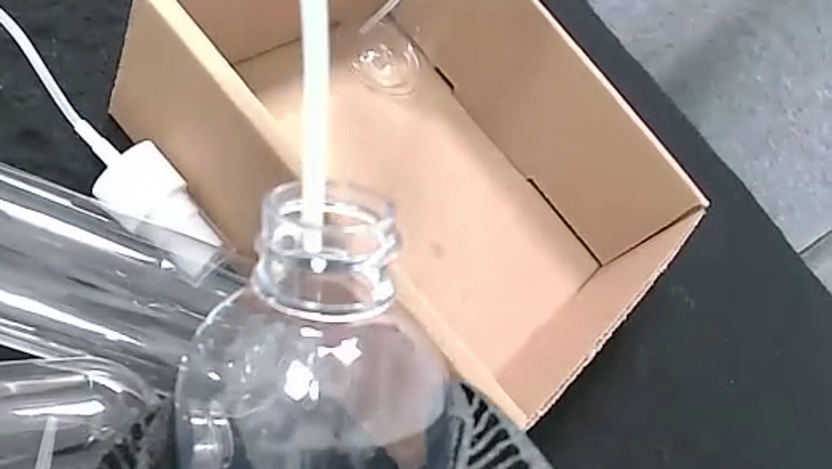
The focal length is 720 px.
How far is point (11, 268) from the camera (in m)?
0.18
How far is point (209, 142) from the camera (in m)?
0.21
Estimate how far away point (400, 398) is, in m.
0.12
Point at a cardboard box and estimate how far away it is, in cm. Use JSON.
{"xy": [542, 204], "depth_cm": 31.4}
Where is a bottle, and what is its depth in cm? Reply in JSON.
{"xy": [313, 385], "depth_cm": 11.9}
